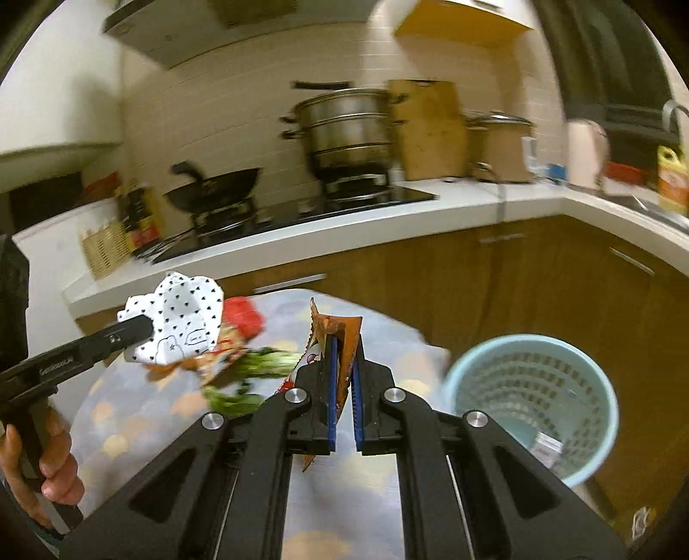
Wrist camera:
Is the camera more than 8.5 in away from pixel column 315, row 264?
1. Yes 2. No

1

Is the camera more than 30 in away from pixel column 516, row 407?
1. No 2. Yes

1

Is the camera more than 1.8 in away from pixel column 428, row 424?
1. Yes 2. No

1

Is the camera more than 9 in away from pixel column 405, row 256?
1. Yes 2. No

1

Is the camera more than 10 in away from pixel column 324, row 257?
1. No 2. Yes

2

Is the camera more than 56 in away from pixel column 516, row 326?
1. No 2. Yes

1

